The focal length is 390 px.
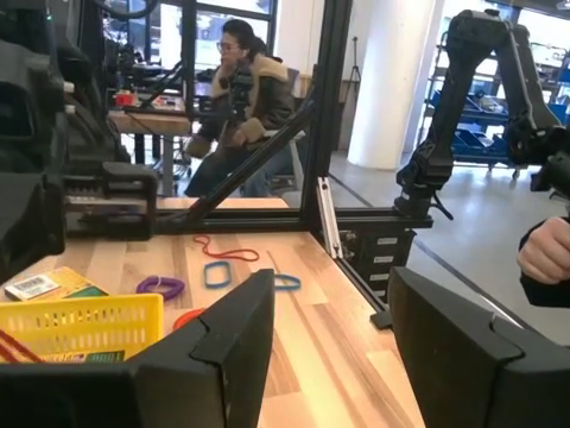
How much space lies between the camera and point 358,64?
4127mm

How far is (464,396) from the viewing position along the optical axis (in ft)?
0.218

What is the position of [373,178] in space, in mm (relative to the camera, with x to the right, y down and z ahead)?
(947, -374, 4085)

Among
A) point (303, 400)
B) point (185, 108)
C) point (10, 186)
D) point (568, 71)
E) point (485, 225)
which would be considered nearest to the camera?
point (10, 186)

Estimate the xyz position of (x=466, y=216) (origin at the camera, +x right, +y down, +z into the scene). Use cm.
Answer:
(171.1, 2.8, 355.3)

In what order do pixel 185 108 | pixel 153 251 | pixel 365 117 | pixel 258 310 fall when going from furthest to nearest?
pixel 365 117, pixel 185 108, pixel 153 251, pixel 258 310

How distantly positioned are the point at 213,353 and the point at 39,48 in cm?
28.7

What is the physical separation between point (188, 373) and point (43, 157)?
0.811 ft

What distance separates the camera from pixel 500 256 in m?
2.793

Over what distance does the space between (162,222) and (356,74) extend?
12.916ft

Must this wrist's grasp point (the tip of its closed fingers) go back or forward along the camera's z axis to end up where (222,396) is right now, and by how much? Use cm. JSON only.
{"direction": "back", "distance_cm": 5.1}

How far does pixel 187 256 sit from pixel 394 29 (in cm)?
385.8

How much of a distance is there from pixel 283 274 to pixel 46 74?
0.413 meters

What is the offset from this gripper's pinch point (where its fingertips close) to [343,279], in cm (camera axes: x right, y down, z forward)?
(7.4, 7.9, 46.6)

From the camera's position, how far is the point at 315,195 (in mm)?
706

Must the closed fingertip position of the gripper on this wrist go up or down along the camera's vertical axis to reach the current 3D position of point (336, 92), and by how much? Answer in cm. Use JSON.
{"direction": "up", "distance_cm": 22.6}

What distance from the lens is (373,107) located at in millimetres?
4053

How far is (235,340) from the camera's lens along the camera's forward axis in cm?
6.5

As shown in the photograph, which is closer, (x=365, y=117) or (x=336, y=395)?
(x=336, y=395)

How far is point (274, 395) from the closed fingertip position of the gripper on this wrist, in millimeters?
293

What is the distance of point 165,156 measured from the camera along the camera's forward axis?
200.9 cm

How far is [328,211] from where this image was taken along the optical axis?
679 mm

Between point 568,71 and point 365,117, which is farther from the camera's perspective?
point 568,71

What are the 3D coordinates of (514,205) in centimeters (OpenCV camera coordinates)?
(250.7, -9.7, 406.7)

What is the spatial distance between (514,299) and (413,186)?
1.923 m

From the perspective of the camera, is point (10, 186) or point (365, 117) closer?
point (10, 186)

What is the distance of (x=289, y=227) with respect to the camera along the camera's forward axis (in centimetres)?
72.5
